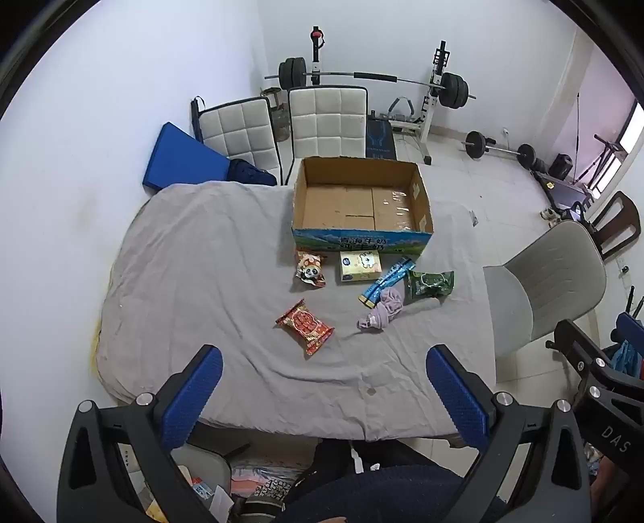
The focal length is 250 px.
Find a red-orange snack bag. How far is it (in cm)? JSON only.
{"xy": [298, 318], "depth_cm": 53.5}
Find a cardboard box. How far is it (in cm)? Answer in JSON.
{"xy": [349, 204], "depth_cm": 67.5}
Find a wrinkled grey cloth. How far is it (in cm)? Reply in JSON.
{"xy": [204, 266], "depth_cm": 60.1}
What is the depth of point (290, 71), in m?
1.316
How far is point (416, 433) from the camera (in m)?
0.416
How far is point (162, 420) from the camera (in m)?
0.064
